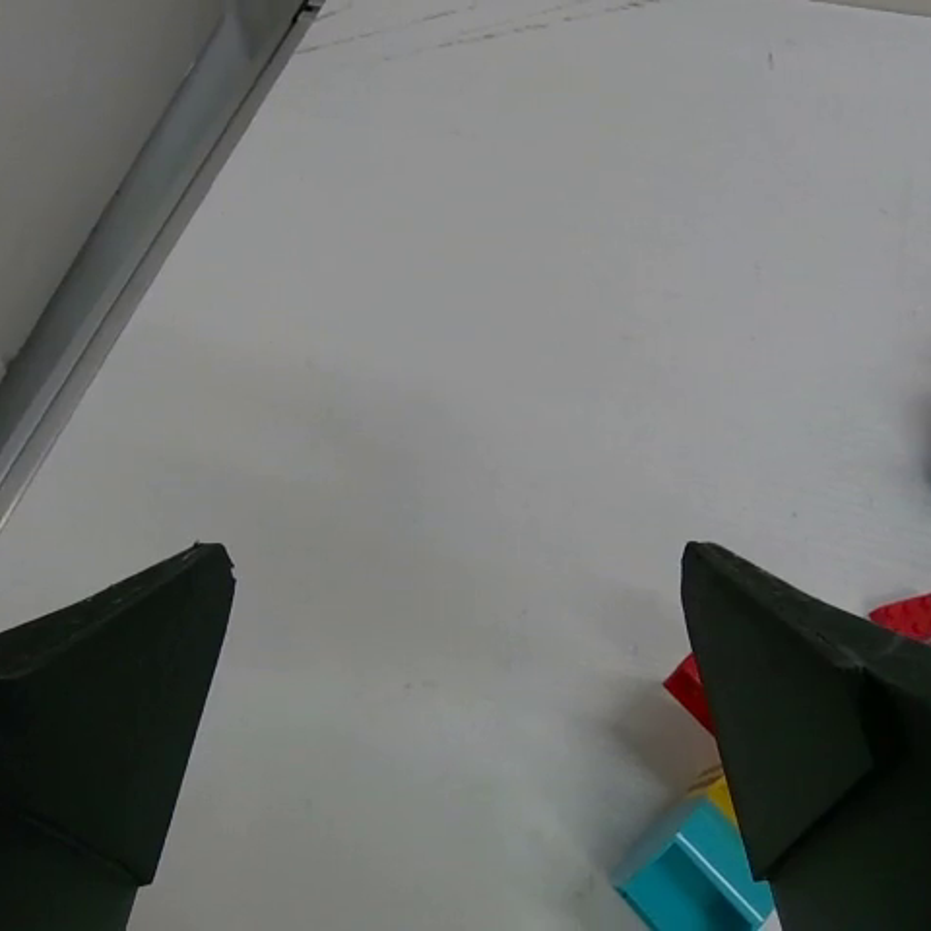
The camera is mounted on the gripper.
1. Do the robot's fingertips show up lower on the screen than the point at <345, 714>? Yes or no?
No
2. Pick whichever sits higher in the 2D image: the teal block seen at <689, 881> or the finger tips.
The finger tips
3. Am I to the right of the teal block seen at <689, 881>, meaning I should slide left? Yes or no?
No
